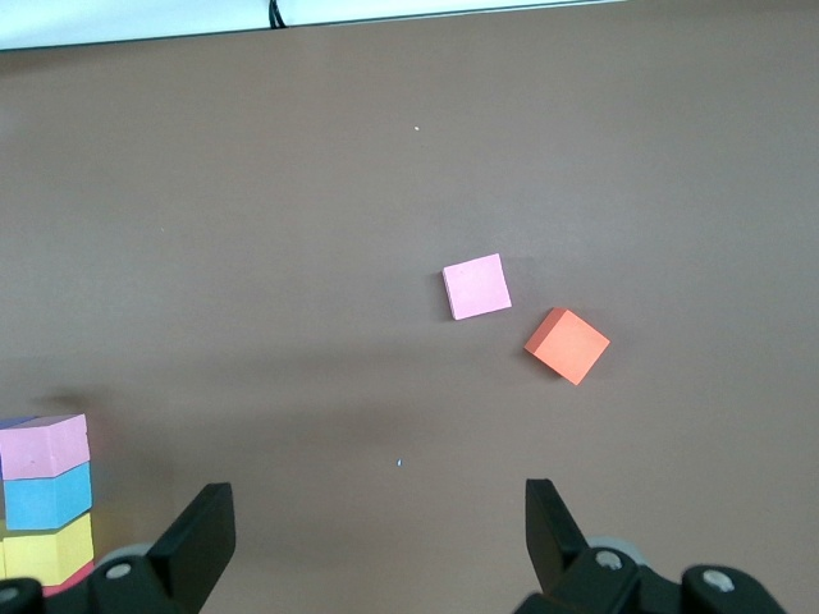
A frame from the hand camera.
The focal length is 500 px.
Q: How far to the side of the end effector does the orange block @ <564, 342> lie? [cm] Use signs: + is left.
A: -18.1
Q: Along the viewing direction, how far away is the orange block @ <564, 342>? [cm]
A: 54.0
